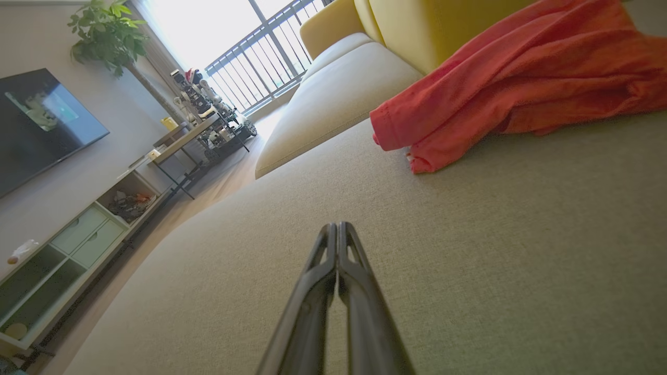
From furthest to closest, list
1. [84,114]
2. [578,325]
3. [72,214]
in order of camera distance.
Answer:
[84,114] > [72,214] > [578,325]

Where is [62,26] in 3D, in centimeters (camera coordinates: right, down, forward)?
(-286.9, -191.9, 248.6)

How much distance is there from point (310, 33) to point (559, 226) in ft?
9.864

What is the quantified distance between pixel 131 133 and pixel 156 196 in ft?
3.010

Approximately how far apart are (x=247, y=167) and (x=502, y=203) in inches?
89.07

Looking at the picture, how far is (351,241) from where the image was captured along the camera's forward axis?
0.095m

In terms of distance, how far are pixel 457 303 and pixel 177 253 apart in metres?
0.450

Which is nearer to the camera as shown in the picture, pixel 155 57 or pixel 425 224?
pixel 425 224

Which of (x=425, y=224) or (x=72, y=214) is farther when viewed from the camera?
(x=72, y=214)

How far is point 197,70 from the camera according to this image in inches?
119.59

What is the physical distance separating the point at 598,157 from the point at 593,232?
66 mm

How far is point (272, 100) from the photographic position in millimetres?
3773

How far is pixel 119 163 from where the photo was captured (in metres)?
2.511

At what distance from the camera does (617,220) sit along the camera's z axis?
0.473 ft

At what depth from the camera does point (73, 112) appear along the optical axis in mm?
2282

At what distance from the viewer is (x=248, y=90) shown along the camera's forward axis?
150.95 inches

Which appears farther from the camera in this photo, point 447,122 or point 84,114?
point 84,114

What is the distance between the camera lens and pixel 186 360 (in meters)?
0.250

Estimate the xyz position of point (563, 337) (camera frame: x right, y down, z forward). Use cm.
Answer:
(11.8, 6.7, 12.7)

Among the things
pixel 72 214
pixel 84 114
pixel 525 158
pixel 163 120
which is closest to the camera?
pixel 525 158

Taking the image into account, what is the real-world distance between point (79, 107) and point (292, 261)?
10.950ft

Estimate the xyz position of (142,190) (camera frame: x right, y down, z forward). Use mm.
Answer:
(-1846, -169, 2434)

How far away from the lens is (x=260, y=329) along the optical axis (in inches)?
8.92
